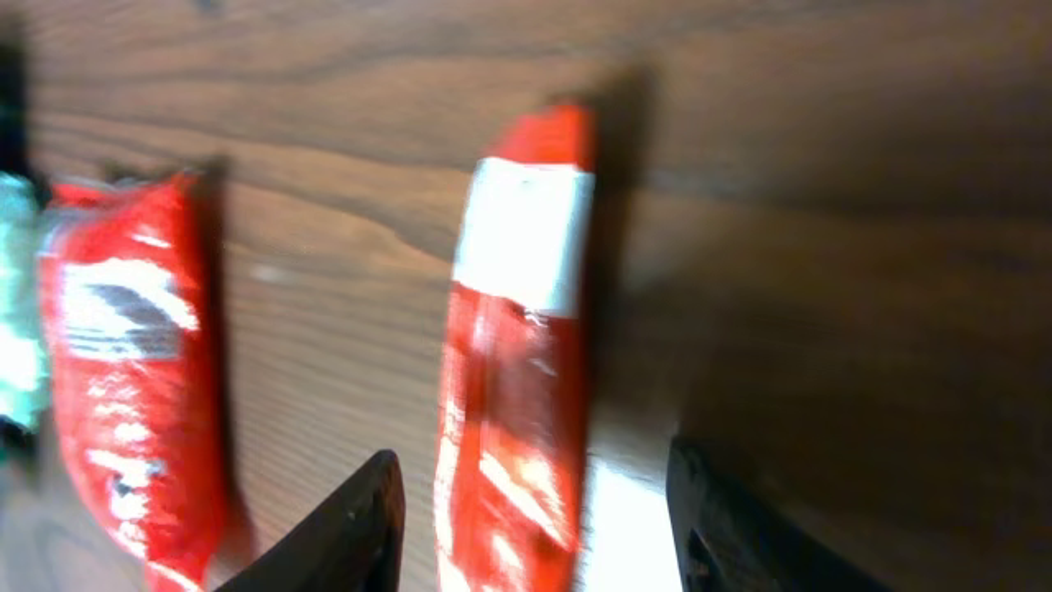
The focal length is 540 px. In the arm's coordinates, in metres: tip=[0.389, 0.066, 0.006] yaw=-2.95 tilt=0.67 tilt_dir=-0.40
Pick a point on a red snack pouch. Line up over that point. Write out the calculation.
Red snack pouch: pixel (122, 265)
Spot straight below the gripper: (530, 483)
Error right in the picture ~ -0.149 m
Error up in the picture ~ 0.037 m
Picture right, in the arm's axes = (cos(yaw), sin(yaw)) = (cos(-2.95), sin(-2.95)) = (-0.982, -0.190)
Picture up, in the arm's axes = (-sin(yaw), cos(yaw)) = (0.190, -0.982)
Move = error right * picture right + error up * picture up = -0.149 * (-0.982, -0.190) + 0.037 * (0.190, -0.982) = (0.153, -0.008) m
Goal = tip + move = (0.389, 0.066) + (0.153, -0.008) = (0.542, 0.058) m
Length of the move = sqrt(0.153**2 + (-0.008)**2) = 0.153 m
Lined up before the move (within 0.02 m)? 0.153 >= 0.02, so no
